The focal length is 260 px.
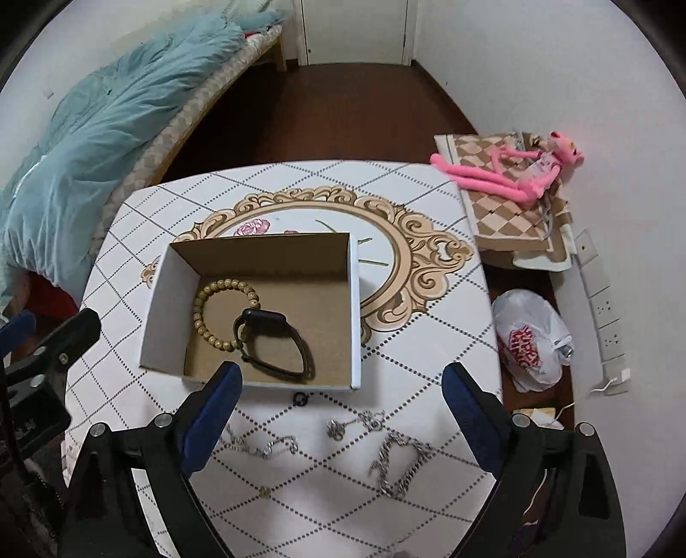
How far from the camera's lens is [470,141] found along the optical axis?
69.4cm

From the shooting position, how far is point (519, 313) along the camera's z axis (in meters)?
0.575

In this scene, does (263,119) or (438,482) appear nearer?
(438,482)

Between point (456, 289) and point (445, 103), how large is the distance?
1.573 m

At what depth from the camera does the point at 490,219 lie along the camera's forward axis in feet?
1.912

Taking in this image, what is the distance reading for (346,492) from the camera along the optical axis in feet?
0.605

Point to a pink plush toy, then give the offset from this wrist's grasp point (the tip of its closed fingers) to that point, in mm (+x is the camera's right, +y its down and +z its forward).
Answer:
(514, 176), offset (542, -397, 510)

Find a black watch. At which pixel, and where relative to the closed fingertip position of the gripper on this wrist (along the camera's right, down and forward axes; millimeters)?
(275, 344), offset (-63, 12, 110)

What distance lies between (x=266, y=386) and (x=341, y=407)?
3.37 inches

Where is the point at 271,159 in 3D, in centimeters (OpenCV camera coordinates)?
(-30.1, -57.0, 101.2)

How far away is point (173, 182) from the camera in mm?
350

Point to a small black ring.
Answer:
[300,398]

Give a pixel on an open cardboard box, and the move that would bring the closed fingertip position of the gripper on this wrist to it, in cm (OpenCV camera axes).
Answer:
(356, 309), offset (0.9, -2.4, 5.1)

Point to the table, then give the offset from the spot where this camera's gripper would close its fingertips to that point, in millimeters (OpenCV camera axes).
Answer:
(429, 344), offset (83, 13, 110)

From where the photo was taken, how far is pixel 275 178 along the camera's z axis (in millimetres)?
335

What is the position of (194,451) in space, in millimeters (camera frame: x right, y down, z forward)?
(-46, 50, 62)

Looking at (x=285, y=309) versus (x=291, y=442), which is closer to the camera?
(x=291, y=442)

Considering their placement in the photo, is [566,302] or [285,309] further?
[566,302]

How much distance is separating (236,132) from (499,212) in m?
1.267

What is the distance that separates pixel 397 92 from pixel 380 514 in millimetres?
1878

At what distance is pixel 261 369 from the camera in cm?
22.9

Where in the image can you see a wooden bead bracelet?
(210, 296)

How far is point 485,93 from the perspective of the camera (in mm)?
804
